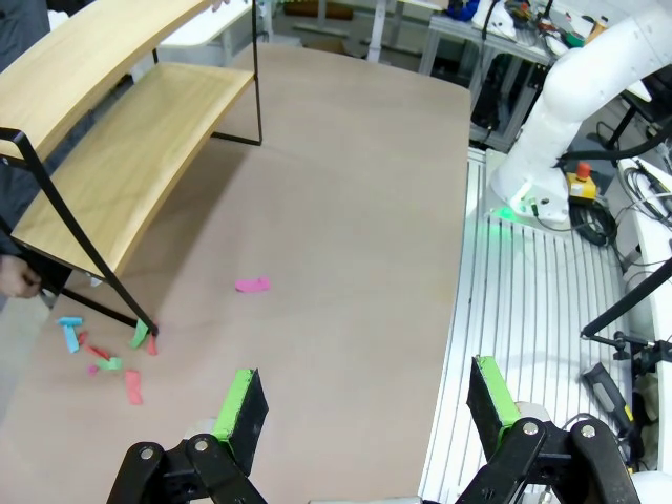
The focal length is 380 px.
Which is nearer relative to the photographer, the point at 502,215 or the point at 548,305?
the point at 548,305

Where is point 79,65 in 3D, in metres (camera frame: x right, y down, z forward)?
(-0.246, -0.182, 0.265)

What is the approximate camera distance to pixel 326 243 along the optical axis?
0.59 m

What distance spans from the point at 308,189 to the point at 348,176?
0.256ft

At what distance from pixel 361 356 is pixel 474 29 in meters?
1.71

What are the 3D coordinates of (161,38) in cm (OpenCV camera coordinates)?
(-17.8, -21.8, 30.4)

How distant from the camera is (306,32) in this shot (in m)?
2.77

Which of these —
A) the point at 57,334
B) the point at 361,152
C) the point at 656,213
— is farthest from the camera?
the point at 656,213

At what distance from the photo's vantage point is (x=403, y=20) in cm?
310.6

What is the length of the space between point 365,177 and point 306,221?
146 millimetres

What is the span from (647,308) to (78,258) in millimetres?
1241

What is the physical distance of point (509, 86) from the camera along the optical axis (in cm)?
215.1

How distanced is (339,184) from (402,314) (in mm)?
258

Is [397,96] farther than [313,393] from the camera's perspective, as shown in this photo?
Yes

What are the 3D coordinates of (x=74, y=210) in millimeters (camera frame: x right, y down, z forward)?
(-332, -60, 391)

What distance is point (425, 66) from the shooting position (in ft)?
5.91

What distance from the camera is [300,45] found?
8.296ft

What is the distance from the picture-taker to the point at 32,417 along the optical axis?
389 mm

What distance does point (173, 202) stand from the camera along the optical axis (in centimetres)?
60.8

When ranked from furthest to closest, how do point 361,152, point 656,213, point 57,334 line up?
point 656,213
point 361,152
point 57,334

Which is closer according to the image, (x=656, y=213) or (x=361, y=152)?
(x=361, y=152)

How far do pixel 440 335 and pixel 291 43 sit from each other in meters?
2.66

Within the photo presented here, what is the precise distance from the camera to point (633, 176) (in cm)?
84.9
